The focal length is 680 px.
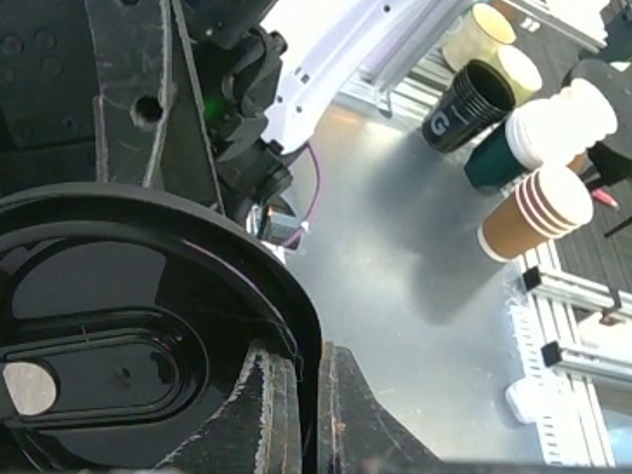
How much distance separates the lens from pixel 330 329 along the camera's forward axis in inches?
28.29

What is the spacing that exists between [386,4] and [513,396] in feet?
1.615

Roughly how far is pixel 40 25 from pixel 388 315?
0.615m

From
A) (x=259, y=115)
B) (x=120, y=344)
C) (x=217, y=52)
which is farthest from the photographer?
(x=259, y=115)

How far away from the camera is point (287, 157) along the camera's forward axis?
610mm

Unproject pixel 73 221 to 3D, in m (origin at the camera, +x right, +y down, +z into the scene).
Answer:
(-0.046, -0.003, 0.130)

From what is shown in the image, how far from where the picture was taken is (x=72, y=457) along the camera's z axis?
0.154 m

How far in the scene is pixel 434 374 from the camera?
76.2 cm

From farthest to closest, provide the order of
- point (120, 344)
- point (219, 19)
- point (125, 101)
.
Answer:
point (219, 19) > point (125, 101) > point (120, 344)

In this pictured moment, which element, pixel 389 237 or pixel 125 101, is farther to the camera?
pixel 389 237

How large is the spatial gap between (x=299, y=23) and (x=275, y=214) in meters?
0.368

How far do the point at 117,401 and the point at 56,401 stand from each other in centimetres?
1.4

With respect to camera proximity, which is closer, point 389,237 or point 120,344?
point 120,344

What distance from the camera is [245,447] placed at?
0.085 metres

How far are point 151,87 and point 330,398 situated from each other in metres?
0.117

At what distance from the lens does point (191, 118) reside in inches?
8.19

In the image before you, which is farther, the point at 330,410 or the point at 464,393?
the point at 464,393

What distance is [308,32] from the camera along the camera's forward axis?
40.1 centimetres

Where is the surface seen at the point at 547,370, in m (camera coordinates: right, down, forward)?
(0.296, 0.171, 0.859)

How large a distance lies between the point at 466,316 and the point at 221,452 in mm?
780

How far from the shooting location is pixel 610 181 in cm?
179.3

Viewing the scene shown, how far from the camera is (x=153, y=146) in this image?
7.36 inches

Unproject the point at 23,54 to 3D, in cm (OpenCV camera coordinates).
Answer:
(-8.5, -5.3, 20.0)
